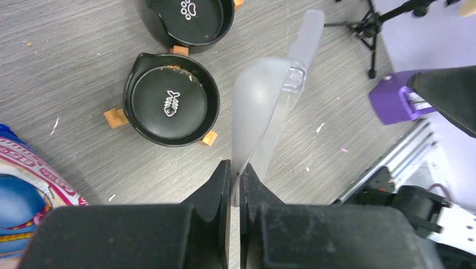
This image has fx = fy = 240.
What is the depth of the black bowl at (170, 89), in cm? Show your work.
Physical size ≈ 12.6 cm
Edge pixels: (170, 146), (172, 54)
Size in pixels = √((172 − 170)² + (146 − 54)²) = 92 px
Depth = focal length × physical size ÷ size in pixels = 240 × 12.6 ÷ 92 = 32.9 cm
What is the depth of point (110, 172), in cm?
34.1
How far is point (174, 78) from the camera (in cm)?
35.4
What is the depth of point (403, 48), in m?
0.595
